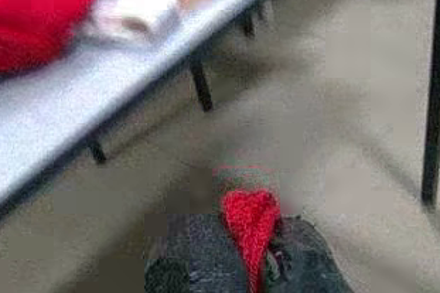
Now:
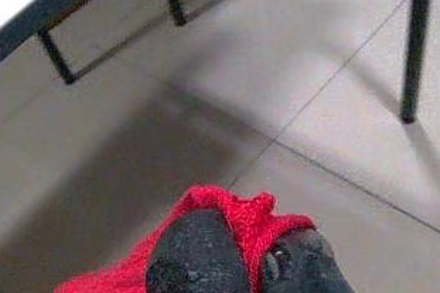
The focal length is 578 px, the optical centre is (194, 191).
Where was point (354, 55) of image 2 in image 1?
[375, 144]
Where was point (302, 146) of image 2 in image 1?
[325, 228]
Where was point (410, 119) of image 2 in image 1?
[431, 205]
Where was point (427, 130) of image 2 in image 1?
out of view
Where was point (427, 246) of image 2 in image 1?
out of view
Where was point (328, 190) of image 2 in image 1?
[353, 271]
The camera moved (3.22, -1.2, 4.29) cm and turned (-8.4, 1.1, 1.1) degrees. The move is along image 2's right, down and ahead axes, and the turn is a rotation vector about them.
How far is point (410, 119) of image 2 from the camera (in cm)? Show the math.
In image 1: (431, 205)
Lens distortion: small
With the camera's turn undone = (431, 205) rotated by (8.4, -1.1, -1.1) degrees = (419, 116)
Disparity in x = 419 - 410 = 9 px, too small to triangulate
Depth by eye: about 108.1 cm
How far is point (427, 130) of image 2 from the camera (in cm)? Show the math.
In image 1: out of view, so can't triangulate
Depth by eye: about 107.4 cm
